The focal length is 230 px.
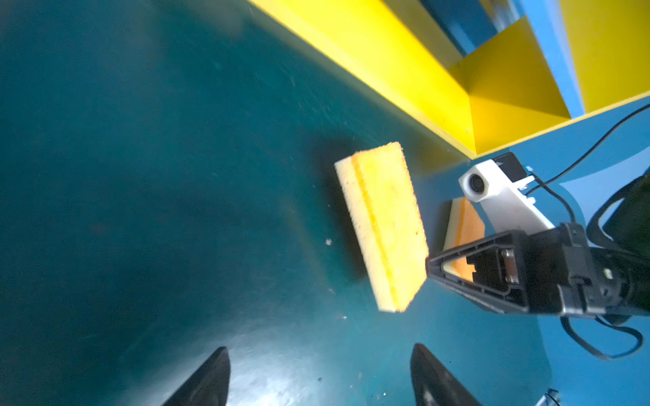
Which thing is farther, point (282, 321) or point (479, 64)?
point (479, 64)

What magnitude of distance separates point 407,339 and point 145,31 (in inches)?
12.51

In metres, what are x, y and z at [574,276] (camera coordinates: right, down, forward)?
(0.187, 0.038, 0.167)

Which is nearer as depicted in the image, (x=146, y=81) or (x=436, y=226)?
(x=146, y=81)

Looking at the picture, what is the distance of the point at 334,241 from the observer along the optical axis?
0.663 ft

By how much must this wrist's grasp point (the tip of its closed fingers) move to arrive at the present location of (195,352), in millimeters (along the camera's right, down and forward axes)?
(-71, 19, 36)

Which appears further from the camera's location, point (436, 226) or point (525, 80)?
point (525, 80)

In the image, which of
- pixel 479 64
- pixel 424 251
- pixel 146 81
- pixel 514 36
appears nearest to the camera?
pixel 146 81

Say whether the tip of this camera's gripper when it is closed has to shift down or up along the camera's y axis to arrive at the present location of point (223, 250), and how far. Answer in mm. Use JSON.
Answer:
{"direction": "up", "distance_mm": 32}

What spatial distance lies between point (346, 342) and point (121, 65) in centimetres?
23.4

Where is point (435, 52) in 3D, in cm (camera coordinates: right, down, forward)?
(18.5, -25.3, 36.6)

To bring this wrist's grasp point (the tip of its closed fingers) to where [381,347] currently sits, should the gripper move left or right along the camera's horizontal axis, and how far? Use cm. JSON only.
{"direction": "right", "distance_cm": 5.9}

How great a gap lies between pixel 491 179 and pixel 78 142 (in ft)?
1.002

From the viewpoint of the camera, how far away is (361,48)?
250 mm

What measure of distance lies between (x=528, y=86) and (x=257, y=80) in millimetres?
423

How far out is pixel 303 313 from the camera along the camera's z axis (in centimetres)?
17.4

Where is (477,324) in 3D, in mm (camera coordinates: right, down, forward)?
(237, 147, 341)

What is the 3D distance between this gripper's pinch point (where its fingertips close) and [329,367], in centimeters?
10.4

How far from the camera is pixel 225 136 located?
159 millimetres

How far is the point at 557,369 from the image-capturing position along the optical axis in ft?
1.679

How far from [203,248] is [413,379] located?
0.127 m

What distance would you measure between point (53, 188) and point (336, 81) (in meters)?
0.226

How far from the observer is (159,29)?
0.145 metres

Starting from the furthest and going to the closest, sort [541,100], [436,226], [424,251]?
[541,100] → [436,226] → [424,251]

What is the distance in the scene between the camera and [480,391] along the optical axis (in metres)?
0.316

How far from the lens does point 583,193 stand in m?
0.509

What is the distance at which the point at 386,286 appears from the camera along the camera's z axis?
171 millimetres
